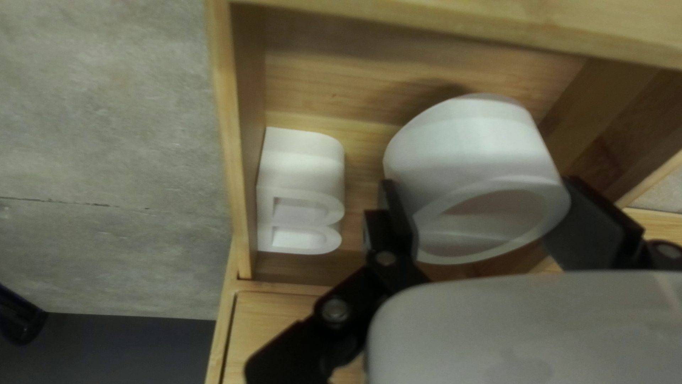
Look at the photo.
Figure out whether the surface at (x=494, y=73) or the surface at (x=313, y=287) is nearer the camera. The surface at (x=494, y=73).
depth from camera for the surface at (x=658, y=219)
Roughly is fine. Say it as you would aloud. Two hundred eighty-two millimetres.
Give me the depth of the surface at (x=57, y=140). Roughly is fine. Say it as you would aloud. Two hundred thirty-three millimetres.
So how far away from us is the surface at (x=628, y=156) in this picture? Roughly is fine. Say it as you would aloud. One hundred forty-five millimetres.
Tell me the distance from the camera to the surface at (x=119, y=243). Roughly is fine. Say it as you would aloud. Three hundred forty-nine millimetres.
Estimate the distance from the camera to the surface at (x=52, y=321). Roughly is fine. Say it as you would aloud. Five hundred forty millimetres.
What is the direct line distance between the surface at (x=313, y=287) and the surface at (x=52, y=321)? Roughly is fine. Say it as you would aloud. Five hundred twenty-seven millimetres.
